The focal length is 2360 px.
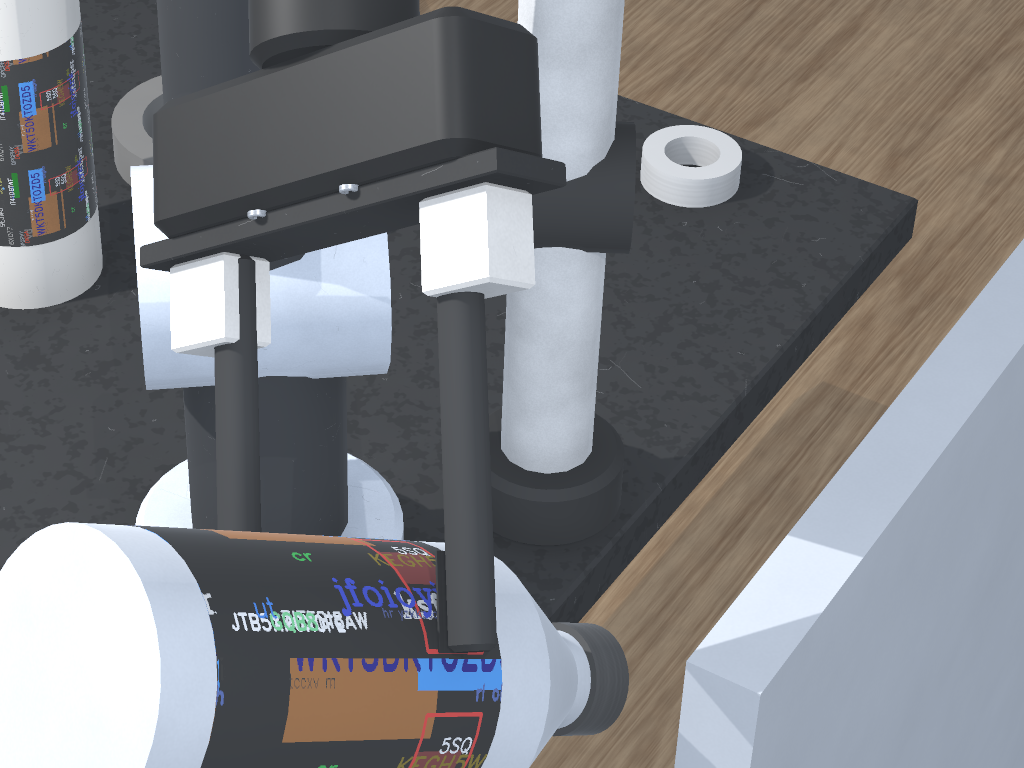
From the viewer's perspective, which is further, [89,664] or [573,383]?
[573,383]

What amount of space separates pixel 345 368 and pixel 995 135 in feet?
7.070

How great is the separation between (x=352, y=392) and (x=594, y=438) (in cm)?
14.4

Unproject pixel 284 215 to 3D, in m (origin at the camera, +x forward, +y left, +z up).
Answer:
(0.589, 0.057, 0.042)

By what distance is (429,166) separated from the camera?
555 millimetres

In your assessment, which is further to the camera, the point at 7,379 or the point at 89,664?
the point at 7,379

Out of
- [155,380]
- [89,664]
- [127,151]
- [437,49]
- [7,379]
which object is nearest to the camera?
[89,664]

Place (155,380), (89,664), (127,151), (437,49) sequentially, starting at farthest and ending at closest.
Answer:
(127,151)
(155,380)
(437,49)
(89,664)

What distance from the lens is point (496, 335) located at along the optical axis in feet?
4.054

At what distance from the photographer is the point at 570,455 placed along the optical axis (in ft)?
3.588

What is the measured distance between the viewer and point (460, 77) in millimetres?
548

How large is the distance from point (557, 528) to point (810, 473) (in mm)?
1398

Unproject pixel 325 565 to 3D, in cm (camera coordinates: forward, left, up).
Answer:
(54.1, 4.3, -4.2)

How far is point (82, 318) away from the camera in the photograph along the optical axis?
1.235m

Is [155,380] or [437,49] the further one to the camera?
[155,380]

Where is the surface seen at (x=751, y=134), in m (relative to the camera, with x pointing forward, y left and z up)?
(2.976, -0.301, 0.314)

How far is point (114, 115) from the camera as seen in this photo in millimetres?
1345

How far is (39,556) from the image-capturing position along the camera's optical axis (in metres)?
0.523

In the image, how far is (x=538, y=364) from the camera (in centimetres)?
105.8

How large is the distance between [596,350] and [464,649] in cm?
53.2

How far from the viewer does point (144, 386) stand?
46.95 inches

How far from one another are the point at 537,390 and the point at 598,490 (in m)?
0.061

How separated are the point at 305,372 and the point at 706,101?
211.9cm
